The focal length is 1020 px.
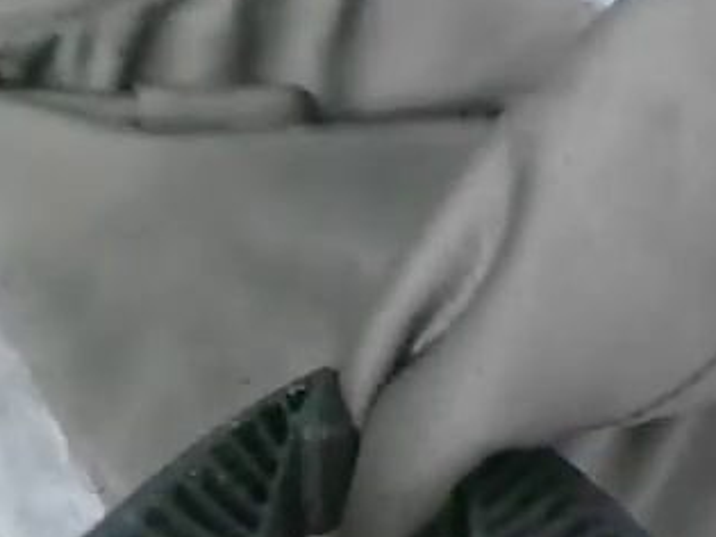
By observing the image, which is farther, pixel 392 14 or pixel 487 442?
pixel 392 14

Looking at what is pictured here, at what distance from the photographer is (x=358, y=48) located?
0.547 ft

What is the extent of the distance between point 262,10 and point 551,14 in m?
0.047

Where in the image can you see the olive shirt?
[660, 262]

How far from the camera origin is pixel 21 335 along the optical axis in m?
0.171

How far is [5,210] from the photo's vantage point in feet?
0.546

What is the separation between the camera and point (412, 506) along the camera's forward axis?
12.0cm

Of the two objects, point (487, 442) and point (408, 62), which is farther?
point (408, 62)

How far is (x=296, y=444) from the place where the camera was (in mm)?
118

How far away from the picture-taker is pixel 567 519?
0.104m

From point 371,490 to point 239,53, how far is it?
7.7 cm

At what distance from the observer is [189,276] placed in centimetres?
16.7

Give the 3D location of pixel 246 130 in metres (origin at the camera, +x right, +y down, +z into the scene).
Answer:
(-0.018, -0.022, 0.165)

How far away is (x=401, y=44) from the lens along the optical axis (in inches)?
6.55

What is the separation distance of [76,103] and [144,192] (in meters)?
0.017

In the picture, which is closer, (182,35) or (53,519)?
(182,35)

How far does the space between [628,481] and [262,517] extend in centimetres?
8.4

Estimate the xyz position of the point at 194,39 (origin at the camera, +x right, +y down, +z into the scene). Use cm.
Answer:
(-2.6, -3.6, 16.4)
